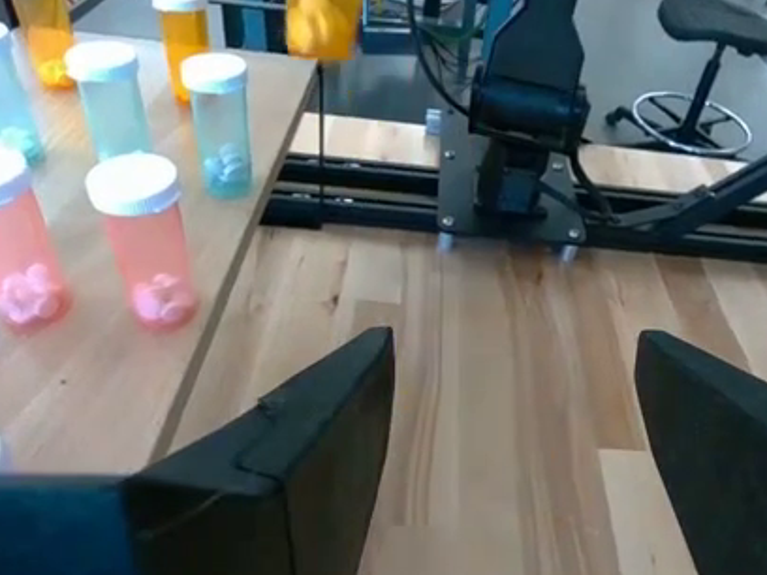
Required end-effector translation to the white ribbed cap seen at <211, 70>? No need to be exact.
123 mm left, 40 mm up and 174 mm forward to get there.
